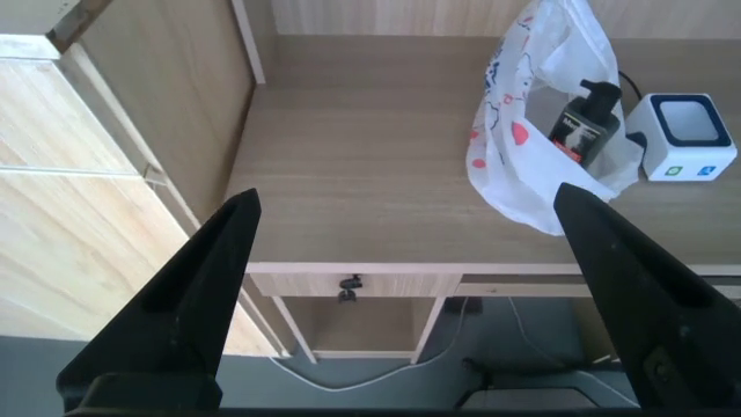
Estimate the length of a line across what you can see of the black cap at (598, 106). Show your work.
Real size ≈ 4.3 cm
Endpoints: (597, 123), (601, 82)
Size in the image = sqrt((601 - 597)^2 + (123 - 82)^2) = 41 px
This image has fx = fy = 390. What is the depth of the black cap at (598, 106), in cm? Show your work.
Depth = focal length * real size / size in the image = 390 * 4.3 / 41 = 40.9 cm
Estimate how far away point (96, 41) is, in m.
0.30
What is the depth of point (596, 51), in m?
0.54
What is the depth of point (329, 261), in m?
0.45
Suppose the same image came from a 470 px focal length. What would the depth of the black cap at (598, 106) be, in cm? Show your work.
Depth = focal length * real size / size in the image = 470 * 4.3 / 41 = 49.3 cm
